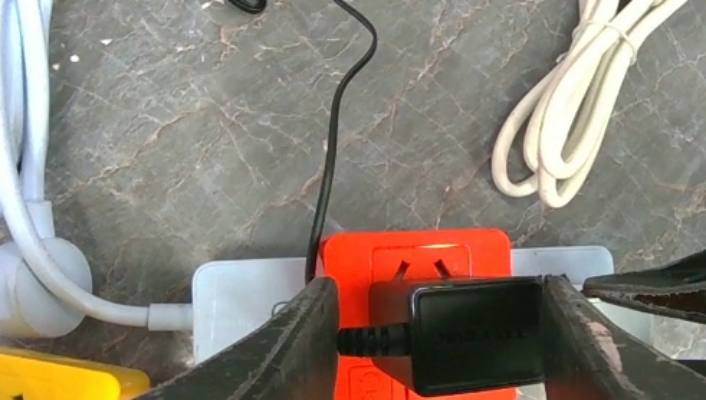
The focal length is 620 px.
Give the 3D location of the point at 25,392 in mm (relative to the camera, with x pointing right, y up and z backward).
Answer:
(-87, -52, -180)

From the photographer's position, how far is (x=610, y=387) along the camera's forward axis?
3.16 inches

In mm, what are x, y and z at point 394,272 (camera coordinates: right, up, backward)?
(13, -22, -185)

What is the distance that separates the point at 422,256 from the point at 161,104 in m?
0.138

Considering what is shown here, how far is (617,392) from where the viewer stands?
0.078 metres

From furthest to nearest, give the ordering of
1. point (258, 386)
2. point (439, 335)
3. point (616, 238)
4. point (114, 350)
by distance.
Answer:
point (616, 238) → point (114, 350) → point (439, 335) → point (258, 386)

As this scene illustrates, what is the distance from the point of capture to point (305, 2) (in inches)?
10.79

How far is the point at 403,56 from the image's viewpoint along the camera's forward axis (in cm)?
27.8

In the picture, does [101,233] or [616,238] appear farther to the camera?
[616,238]

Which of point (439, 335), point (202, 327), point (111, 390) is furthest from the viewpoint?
point (202, 327)

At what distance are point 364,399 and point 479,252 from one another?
2.21 inches

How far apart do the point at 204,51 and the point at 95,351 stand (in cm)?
12.9

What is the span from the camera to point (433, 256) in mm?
188

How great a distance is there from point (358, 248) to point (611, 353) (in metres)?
0.102

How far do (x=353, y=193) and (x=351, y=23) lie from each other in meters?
0.074

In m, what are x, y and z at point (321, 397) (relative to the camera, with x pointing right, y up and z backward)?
(-0.006, -0.038, -0.120)

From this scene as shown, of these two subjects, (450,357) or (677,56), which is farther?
(677,56)

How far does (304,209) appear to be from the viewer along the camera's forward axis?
273 millimetres

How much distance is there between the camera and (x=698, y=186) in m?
0.292

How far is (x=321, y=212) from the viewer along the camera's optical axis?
27.2 centimetres

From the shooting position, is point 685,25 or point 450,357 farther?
point 685,25

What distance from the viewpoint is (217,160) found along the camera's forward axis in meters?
0.270

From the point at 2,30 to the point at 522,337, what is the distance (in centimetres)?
20.0
